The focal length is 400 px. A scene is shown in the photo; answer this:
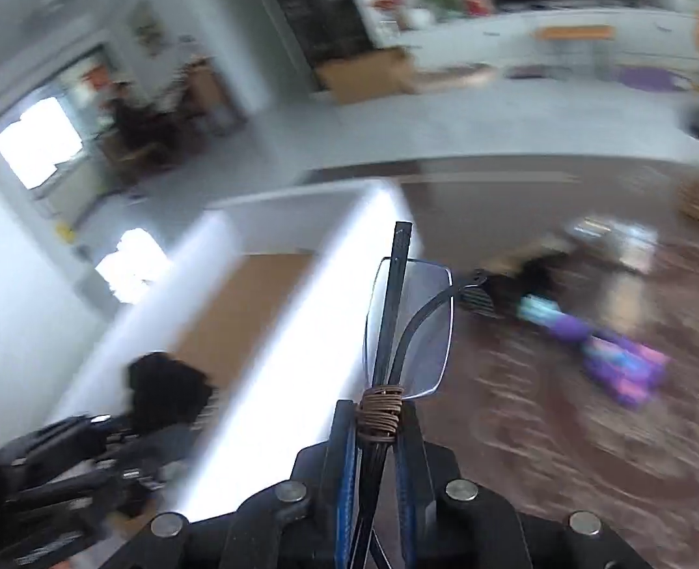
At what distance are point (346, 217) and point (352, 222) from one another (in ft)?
0.319

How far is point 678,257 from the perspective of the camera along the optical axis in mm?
334

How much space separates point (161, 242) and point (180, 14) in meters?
2.801

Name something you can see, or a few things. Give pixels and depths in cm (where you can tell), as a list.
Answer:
- plastic packet (612, 238): 39.6 cm
- purple toy (619, 365): 27.3 cm
- dark table (690, 547)
- box wall (293, 332): 34.4 cm

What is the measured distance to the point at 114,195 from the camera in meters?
4.262

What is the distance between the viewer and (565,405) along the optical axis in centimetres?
29.2

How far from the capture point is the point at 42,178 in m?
3.868

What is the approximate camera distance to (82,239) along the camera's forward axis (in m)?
3.818

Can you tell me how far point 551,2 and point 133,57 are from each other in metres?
4.800

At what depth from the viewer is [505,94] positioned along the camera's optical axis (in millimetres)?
2086

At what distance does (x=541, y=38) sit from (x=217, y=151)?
3.095 metres

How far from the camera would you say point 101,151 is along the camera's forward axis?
4065 mm

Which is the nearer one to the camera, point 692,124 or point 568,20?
point 692,124

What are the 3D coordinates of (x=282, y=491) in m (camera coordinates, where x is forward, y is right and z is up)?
(0.076, -0.015, -0.043)

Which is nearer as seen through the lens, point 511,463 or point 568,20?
point 511,463

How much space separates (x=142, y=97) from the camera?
164.66 inches

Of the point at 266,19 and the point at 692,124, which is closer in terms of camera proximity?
the point at 692,124

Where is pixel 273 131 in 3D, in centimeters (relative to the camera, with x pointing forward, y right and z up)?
(337.1, -69.0, 137.0)
